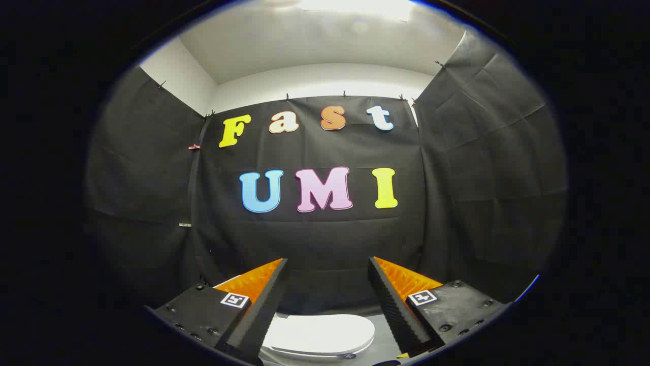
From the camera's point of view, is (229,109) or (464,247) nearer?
(464,247)

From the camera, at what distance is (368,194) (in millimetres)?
1148

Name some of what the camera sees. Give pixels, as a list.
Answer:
- toilet (317, 345)

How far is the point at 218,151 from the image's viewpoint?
4.017ft

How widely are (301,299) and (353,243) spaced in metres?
0.620

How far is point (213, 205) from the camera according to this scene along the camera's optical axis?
1086 mm

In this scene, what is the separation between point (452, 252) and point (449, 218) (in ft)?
0.868

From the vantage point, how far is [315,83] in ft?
5.152

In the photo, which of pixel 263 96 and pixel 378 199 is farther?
pixel 263 96

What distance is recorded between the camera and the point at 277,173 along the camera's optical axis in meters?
1.173

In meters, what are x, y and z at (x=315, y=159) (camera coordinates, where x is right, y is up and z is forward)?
(-0.105, 0.259, 1.217)

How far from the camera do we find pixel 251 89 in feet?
5.208

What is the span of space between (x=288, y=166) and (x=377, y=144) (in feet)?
2.404

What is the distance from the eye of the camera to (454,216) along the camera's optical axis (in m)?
0.850

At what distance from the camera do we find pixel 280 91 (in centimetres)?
153.4

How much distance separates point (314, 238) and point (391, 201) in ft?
2.032

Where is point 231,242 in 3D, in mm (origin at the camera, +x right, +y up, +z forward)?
(-723, -448, 1021)

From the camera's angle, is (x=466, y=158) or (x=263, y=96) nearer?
(x=466, y=158)
